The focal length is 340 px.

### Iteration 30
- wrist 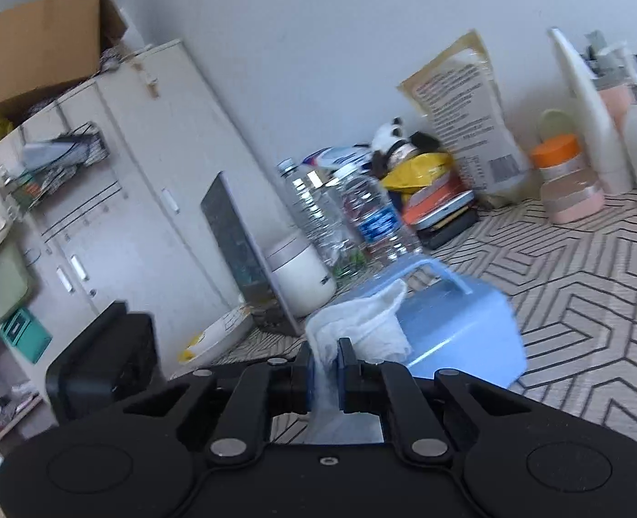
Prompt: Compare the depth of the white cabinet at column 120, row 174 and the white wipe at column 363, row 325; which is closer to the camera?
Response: the white wipe


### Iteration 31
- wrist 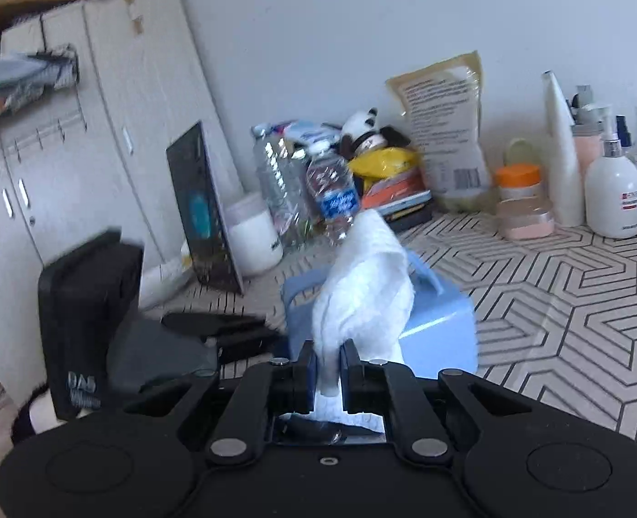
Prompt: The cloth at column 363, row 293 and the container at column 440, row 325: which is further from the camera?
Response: the container

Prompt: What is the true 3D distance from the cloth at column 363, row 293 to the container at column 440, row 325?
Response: 0.072 meters

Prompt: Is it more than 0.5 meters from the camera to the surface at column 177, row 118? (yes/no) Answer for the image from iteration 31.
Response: yes

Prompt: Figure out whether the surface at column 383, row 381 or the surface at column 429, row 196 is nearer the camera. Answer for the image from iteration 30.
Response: the surface at column 383, row 381

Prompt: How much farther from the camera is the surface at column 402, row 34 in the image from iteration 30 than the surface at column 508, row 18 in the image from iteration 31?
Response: 0.147 meters

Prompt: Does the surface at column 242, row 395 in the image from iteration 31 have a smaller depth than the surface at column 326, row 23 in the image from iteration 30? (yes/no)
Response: yes

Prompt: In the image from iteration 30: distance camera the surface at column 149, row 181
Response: 0.988 meters

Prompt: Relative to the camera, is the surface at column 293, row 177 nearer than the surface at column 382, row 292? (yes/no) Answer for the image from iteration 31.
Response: no

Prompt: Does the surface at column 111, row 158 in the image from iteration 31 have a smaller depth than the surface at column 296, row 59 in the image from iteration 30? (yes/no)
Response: no

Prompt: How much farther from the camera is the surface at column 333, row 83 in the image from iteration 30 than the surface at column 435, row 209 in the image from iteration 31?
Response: 0.217 meters

